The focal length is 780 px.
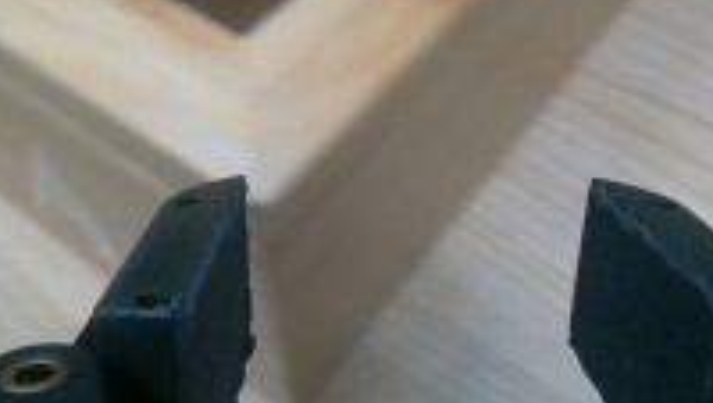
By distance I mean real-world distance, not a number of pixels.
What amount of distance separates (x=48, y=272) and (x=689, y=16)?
0.213 m

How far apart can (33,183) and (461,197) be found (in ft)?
0.350

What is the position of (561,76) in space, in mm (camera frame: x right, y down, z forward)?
(61, -37, 232)

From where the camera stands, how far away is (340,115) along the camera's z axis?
12.6 cm

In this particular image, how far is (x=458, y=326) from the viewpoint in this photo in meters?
0.191

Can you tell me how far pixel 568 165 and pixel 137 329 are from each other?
0.172 meters

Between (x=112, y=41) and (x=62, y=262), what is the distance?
0.284 feet

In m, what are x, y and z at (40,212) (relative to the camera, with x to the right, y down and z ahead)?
(-0.081, 0.003, 0.196)

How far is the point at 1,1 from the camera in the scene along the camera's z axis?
13.8 cm

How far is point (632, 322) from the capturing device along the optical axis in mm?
88

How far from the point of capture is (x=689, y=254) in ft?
0.264

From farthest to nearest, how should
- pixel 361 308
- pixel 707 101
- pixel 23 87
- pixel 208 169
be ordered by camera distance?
pixel 707 101
pixel 361 308
pixel 23 87
pixel 208 169

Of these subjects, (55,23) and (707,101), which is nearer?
(55,23)

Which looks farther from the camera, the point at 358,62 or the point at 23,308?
the point at 23,308

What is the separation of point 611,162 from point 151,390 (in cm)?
17.9

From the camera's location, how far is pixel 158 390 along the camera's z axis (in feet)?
0.234

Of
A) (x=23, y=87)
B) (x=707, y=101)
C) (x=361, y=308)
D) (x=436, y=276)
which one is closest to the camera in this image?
(x=23, y=87)

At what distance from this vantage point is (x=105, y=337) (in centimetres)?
7.0

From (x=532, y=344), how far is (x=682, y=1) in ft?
0.460

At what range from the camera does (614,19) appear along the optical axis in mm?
254

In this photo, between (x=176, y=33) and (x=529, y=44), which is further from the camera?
(x=529, y=44)

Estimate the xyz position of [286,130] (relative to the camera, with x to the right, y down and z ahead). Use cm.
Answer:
(-1.1, -1.1, 12.4)

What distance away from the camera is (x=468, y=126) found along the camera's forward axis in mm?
179
